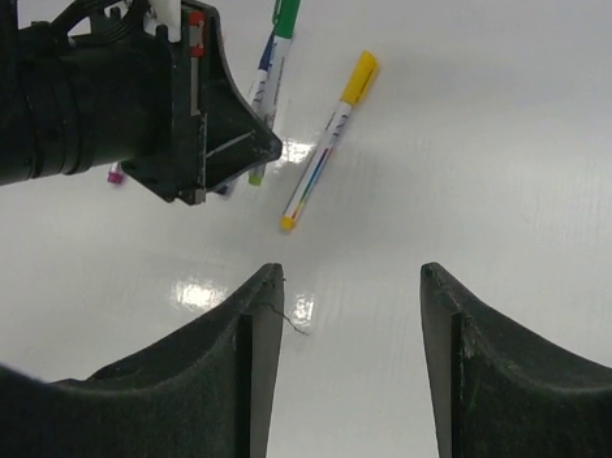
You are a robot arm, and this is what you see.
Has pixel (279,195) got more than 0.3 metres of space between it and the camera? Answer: yes
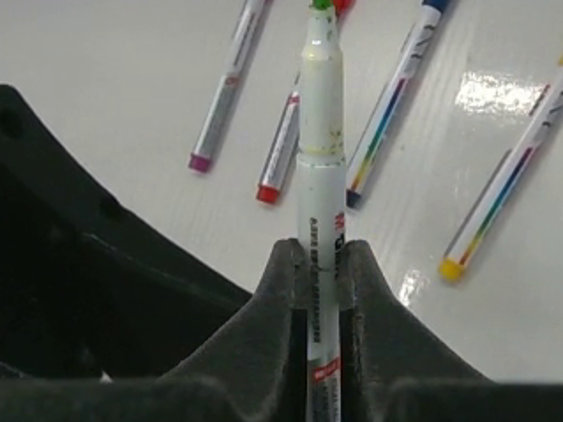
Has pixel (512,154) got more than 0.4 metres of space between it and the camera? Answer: no
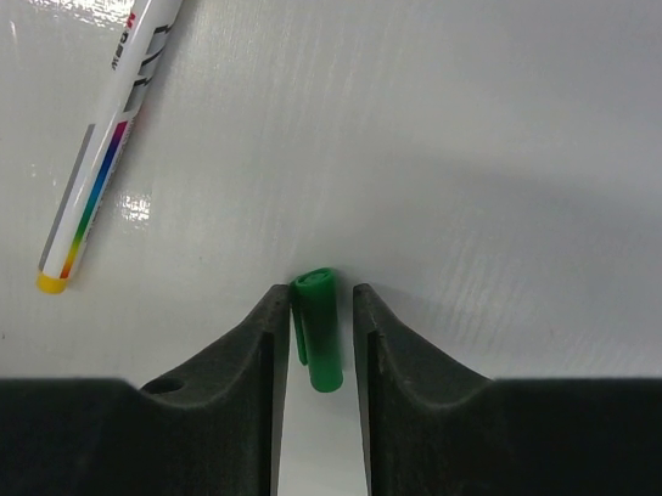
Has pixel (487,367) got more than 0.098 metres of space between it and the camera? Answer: yes
